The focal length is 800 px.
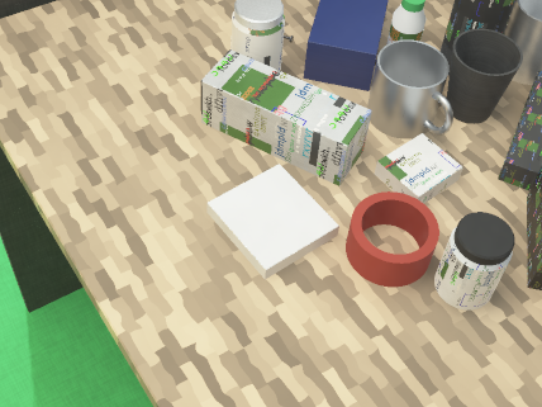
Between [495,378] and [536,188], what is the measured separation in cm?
24.6

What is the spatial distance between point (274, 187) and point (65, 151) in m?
0.267

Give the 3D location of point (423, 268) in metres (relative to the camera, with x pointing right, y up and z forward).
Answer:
(0.171, -0.072, 0.894)

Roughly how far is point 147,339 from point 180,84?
1.266ft

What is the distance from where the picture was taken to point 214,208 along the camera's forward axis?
93.0cm

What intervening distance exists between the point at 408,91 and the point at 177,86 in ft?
1.022

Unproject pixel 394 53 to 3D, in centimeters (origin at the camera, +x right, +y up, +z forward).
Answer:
(16.1, 19.5, 104.0)

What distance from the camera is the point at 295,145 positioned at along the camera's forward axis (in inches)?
38.38

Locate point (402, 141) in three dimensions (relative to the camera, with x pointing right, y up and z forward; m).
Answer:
(0.171, 0.081, 1.041)

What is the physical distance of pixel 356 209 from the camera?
90.6 cm

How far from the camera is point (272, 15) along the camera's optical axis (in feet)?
3.224

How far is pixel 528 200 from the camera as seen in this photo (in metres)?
0.979

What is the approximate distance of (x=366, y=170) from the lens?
1.006 m

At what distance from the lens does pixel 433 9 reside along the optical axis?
121.4 cm

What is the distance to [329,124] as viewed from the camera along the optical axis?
0.948m

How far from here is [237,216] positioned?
0.925m
